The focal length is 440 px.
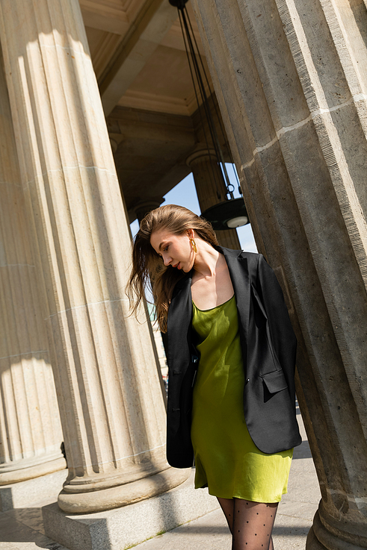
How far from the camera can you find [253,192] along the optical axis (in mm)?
2464

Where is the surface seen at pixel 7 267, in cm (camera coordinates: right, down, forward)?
(-307, -13, 768)

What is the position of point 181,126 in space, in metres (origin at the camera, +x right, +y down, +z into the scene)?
(-0.08, -5.60, 16.58)

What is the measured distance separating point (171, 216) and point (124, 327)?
2.66 m

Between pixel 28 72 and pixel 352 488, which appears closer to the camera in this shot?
pixel 352 488

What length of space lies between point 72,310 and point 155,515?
224 centimetres

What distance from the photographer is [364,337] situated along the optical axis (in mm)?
2004

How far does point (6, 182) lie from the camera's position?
8023 mm

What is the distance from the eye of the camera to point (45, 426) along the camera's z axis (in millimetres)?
7265

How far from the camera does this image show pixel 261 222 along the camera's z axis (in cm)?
243

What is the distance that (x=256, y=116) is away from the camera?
2.37 m

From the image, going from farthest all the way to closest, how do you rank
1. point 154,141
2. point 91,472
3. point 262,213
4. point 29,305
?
point 154,141
point 29,305
point 91,472
point 262,213

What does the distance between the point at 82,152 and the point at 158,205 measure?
1638cm

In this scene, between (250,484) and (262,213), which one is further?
(262,213)

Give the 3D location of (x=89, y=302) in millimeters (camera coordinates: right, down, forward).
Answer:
(-1028, 302, 4801)

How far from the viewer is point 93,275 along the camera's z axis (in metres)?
4.90

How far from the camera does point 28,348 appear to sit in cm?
748

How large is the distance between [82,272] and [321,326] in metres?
3.25

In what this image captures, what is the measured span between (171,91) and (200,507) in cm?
1398

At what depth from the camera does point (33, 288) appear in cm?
781

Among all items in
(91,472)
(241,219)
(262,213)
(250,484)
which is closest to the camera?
(250,484)

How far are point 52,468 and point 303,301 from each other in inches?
241

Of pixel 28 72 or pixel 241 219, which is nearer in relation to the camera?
pixel 28 72
